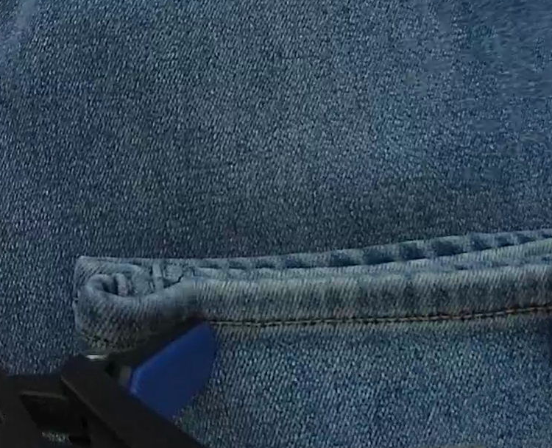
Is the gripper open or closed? It looks open
Estimate the distance between the camera and the leg hem located at (369, 285). about 126 mm
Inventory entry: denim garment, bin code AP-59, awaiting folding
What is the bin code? AP-59
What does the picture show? A close-up of blue denim with a stitched, folded edge, and a black gripper with a blue tip at the lower left.
Pick the nearer of the point at (199, 179) and the point at (231, 410). the point at (231, 410)
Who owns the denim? The photo can't tell me who owns it.
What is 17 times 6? 17 times 6 is 102.
